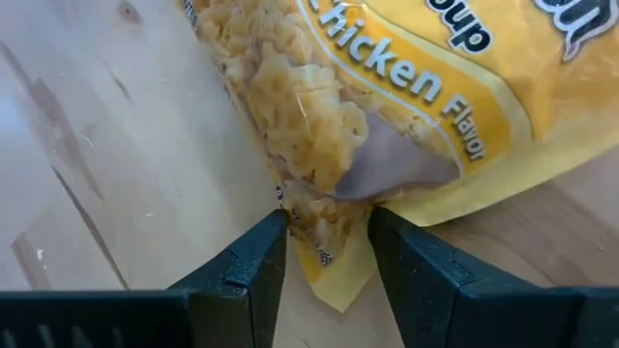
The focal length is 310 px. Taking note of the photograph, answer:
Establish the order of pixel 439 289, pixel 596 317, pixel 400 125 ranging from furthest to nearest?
1. pixel 400 125
2. pixel 439 289
3. pixel 596 317

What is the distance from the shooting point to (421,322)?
0.246 ft

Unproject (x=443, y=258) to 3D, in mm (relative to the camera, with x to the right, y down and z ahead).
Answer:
(31, 19, 71)

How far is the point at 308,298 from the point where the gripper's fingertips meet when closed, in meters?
0.033

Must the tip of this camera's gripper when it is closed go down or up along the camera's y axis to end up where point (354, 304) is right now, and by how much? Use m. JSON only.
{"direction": "down", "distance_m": 0.030}

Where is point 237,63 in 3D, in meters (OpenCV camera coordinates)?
(-0.023, -0.035, 0.100)

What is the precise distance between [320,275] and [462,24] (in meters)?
0.087

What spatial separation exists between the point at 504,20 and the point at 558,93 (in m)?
0.024

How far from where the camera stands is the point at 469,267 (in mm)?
67

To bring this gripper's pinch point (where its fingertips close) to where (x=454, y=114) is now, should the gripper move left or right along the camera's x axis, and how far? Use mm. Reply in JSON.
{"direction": "right", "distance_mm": 30}

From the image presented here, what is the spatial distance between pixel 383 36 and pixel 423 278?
0.215 ft

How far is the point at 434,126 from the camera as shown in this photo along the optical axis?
8.7cm

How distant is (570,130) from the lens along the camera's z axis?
0.274 ft

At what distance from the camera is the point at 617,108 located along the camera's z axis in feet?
0.259

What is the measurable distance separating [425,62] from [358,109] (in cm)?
2.2

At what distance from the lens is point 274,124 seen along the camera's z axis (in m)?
0.096

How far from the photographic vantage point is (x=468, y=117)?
3.38 inches

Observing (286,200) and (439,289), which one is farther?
(286,200)

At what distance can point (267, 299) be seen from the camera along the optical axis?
0.239ft

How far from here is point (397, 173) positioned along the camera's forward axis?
0.089 m

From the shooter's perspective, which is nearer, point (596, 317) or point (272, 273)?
point (596, 317)

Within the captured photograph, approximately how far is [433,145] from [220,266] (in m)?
0.064

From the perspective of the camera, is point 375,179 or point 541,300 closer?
point 541,300

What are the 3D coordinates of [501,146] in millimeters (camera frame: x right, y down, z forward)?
(54, -8, 87)

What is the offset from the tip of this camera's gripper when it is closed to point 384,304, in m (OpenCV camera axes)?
(0.017, 0.028, 0.003)

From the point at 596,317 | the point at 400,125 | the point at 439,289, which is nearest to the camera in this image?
the point at 596,317
